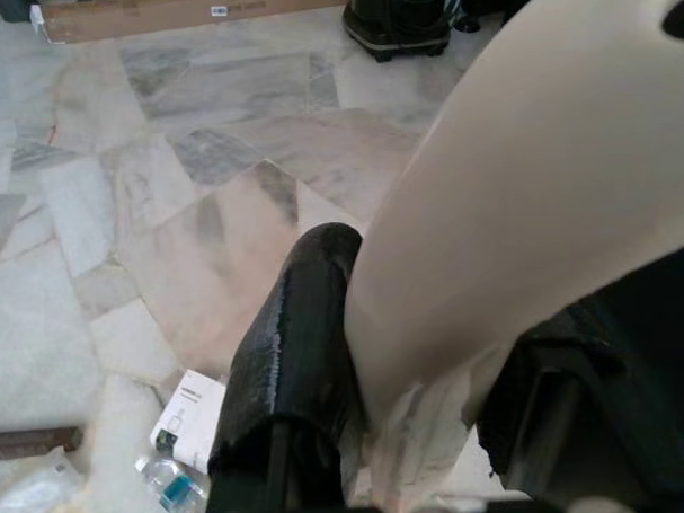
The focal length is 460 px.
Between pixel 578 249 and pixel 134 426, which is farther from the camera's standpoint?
pixel 134 426

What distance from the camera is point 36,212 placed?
1049 mm

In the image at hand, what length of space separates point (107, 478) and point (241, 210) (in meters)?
0.58

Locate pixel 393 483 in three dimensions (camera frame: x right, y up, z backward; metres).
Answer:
(0.010, -0.045, -0.091)

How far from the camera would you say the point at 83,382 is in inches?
32.42

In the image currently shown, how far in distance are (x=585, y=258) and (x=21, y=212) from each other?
125.1 cm

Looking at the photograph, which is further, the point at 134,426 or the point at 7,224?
the point at 7,224

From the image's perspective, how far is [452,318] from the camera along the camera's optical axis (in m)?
0.08

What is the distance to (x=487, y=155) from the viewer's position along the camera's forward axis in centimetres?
6.7

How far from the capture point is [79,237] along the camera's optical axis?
1.01 meters

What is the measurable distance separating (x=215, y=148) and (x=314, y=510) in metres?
1.18

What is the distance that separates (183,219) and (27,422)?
477 millimetres

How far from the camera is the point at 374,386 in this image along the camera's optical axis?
0.08 meters

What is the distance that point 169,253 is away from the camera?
983mm

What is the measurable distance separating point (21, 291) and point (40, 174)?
13.44 inches

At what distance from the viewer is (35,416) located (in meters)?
0.79

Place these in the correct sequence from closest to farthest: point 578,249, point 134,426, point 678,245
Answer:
point 578,249
point 678,245
point 134,426

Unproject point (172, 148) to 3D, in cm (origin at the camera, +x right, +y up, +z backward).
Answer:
(-43.1, 27.6, -117.2)

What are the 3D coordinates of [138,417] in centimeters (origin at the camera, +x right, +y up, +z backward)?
(-34.8, -27.5, -78.5)

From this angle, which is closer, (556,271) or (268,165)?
(556,271)

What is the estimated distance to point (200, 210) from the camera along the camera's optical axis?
3.450ft

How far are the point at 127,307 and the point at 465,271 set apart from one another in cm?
95.1

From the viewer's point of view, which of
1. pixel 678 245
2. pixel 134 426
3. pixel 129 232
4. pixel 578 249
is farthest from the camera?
pixel 129 232
